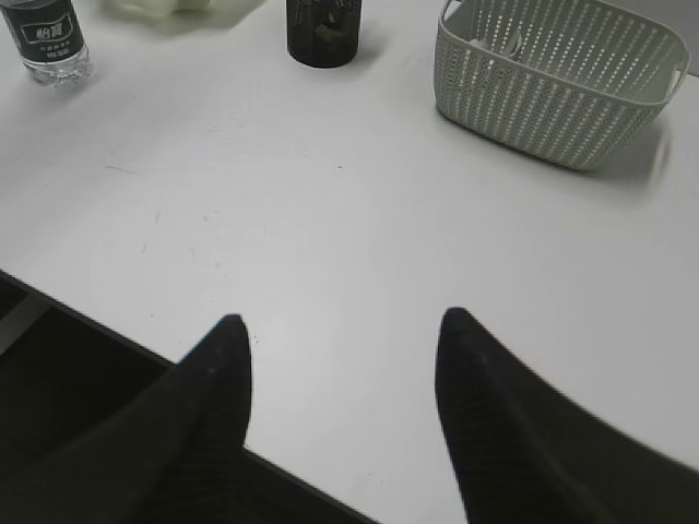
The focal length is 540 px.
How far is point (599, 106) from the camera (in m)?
0.427
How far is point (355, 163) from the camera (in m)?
0.481
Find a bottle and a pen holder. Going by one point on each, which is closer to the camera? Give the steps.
Bottle: pixel (47, 42), depth ≈ 47.7 cm
Pen holder: pixel (322, 26), depth ≈ 53.3 cm
Compare the depths: 47.7 < 53.3
Answer: bottle
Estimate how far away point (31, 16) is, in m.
0.456
